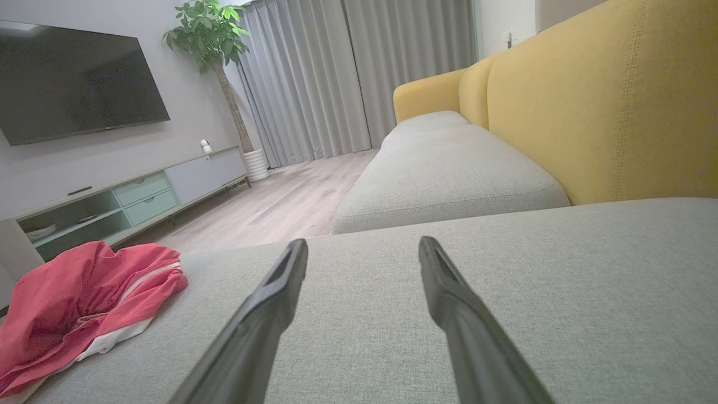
Operator: What's the distance from my viewpoint to the point at (157, 77)? I need it in cm.
Robot: 257.1 cm
Operator: Is it more than 73 cm from the camera to the point at (72, 269)?
Robot: no
Operator: What's the depth to the point at (398, 331)? I need it in cm.
Robot: 25.1 cm
Operator: Find the distance between the point at (654, 154) and the camera. I need it in cm.
Robot: 44.1 cm
Operator: In this image, is the point at (245, 384) over 4 cm away from the camera?
Robot: yes
Operator: What's the distance between the point at (157, 77) and the point at (398, 331)? I need it in cm.
Robot: 339.4 cm
Operator: For this image, determine the depth of the point at (69, 138). I need it in cm.
Robot: 186.9 cm
